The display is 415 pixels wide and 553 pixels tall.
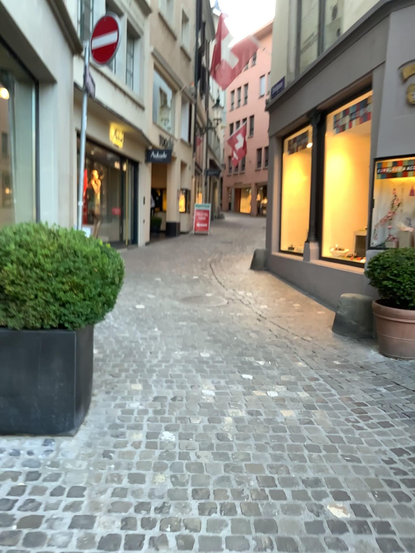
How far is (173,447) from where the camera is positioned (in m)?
2.48

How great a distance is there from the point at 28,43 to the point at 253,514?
12.5 ft

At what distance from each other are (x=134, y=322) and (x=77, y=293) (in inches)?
97.1

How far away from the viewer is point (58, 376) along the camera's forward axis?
253 centimetres

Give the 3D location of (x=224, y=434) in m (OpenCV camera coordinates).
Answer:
(0.10, 0.94, 2.65)

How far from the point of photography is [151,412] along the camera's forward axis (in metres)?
2.88

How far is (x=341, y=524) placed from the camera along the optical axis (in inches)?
76.6

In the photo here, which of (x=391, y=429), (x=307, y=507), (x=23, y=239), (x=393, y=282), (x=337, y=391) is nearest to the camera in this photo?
(x=307, y=507)

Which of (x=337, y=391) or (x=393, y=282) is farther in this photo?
(x=393, y=282)

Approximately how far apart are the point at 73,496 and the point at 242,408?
4.20ft

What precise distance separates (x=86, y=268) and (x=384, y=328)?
2912mm

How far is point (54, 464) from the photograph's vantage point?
7.43 feet

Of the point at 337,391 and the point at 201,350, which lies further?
the point at 201,350

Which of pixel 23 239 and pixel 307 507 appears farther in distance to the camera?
pixel 23 239

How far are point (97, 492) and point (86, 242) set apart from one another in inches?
52.1

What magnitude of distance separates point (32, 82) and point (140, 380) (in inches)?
125

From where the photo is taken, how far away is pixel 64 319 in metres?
2.44

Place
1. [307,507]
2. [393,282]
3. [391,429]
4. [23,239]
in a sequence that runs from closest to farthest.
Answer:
[307,507] < [23,239] < [391,429] < [393,282]

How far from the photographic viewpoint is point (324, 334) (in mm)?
4809

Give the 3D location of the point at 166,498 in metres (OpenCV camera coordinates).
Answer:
(-0.18, 1.01, 2.04)

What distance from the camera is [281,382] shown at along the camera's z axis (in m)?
3.51

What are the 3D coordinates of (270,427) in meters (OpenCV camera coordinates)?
(0.38, 0.94, 2.77)

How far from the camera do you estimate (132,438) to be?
8.37 feet
